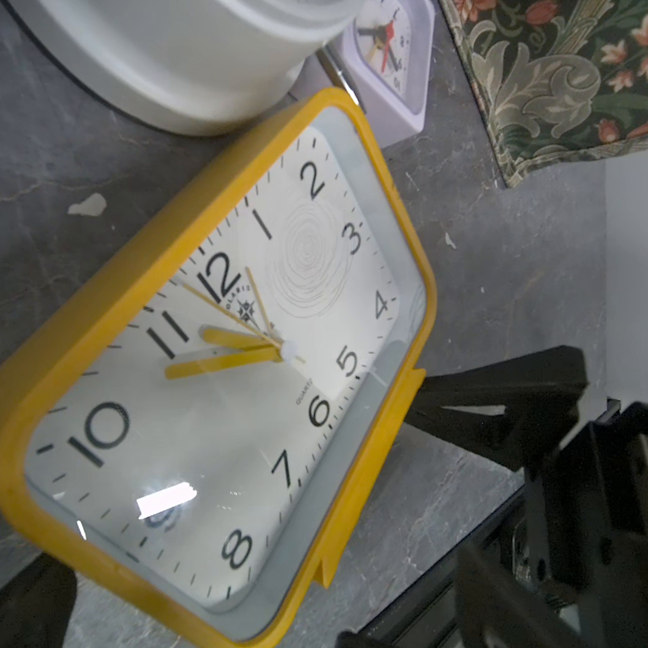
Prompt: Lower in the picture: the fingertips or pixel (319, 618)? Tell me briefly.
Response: Pixel (319, 618) is lower in the picture.

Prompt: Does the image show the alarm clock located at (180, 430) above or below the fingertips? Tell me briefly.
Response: The alarm clock located at (180, 430) appears above the fingertips in the image.

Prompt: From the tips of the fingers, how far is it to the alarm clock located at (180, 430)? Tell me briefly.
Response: About 4 cm straight-line.

